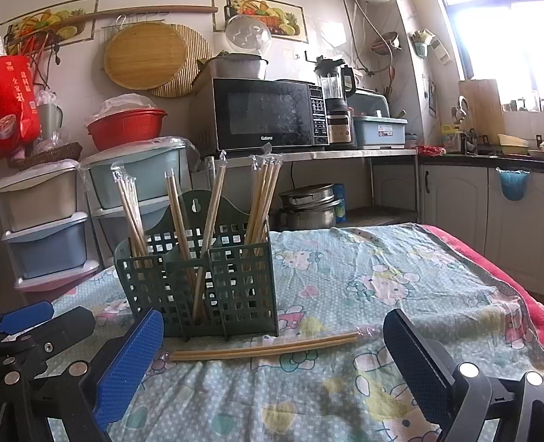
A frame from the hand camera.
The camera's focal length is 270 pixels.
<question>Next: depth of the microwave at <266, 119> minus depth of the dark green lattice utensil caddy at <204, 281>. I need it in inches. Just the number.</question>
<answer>26</answer>
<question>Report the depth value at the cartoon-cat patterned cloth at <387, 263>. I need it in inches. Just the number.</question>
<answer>17</answer>
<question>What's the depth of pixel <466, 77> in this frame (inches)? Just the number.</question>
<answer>56</answer>
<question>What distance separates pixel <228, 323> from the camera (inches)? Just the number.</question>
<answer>11</answer>
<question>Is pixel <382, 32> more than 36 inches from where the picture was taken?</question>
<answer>Yes.</answer>
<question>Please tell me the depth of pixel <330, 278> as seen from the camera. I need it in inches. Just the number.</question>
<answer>16</answer>
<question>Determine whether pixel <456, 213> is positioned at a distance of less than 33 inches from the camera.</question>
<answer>No.</answer>
